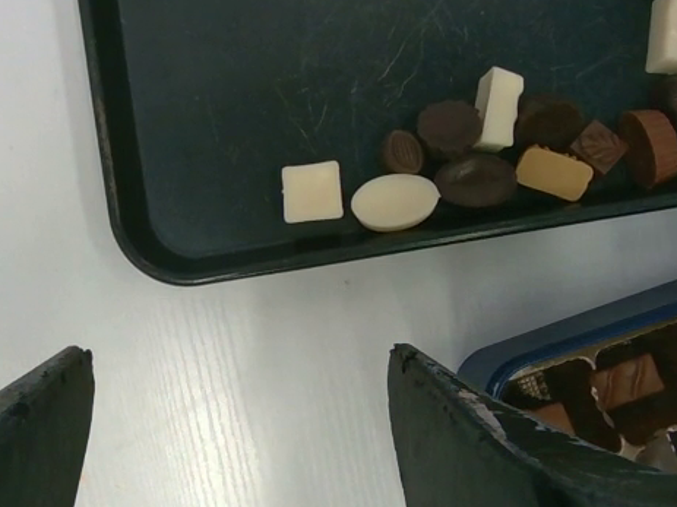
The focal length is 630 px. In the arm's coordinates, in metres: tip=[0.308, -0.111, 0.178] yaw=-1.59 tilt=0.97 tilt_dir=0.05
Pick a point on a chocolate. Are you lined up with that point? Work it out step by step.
Chocolate: pixel (475, 180)
Where the gripper would land, going straight down: (280, 343)
Offset right in the picture ~ 0.093 m
Offset up in the picture ~ 0.074 m
Picture right, in the arm's axes = (cos(yaw), sin(yaw)) = (cos(-1.59), sin(-1.59)) = (-0.019, -1.000)
Picture up, in the arm's axes = (-sin(yaw), cos(yaw)) = (1.000, -0.019)
Move = offset right * picture right + offset up * picture up = 0.093 * (-0.019, -1.000) + 0.074 * (1.000, -0.019) = (0.072, -0.094) m
Goal = tip + move = (0.308, -0.111) + (0.072, -0.094) = (0.380, -0.205) m
Distance to move = sqrt(0.072**2 + (-0.094)**2) = 0.118 m
Lined up (within 0.02 m)? 0.118 >= 0.02, so no
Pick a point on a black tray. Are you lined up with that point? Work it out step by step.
Black tray: pixel (281, 35)
Where the gripper would land, going straight down: (280, 343)
Offset right in the picture ~ 0.004 m
Offset up in the picture ~ 0.156 m
Picture right, in the arm's axes = (cos(yaw), sin(yaw)) = (cos(-1.59), sin(-1.59)) = (-0.019, -1.000)
Picture up, in the arm's axes = (-sin(yaw), cos(yaw)) = (1.000, -0.019)
Move = offset right * picture right + offset up * picture up = 0.004 * (-0.019, -1.000) + 0.156 * (1.000, -0.019) = (0.156, -0.007) m
Goal = tip + move = (0.308, -0.111) + (0.156, -0.007) = (0.464, -0.118) m
Distance to move = sqrt(0.156**2 + (-0.007)**2) = 0.156 m
Lined up (within 0.02 m)? 0.156 >= 0.02, so no
